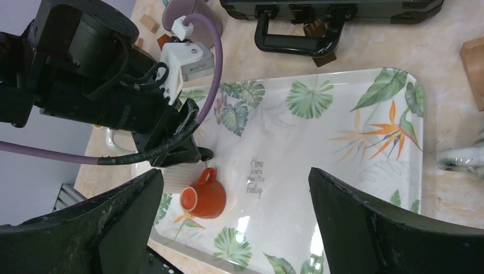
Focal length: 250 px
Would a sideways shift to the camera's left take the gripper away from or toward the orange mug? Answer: toward
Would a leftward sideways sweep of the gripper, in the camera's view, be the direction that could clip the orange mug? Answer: yes
